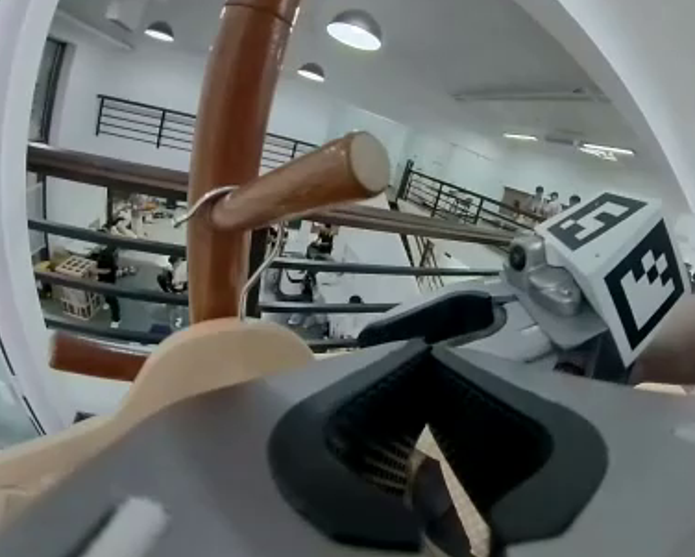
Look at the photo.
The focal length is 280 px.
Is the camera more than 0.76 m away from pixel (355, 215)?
yes
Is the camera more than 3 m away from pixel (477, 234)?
no
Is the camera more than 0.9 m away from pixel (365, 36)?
yes
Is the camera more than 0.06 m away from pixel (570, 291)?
yes
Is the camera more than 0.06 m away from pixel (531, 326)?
yes
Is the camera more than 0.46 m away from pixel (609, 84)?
yes
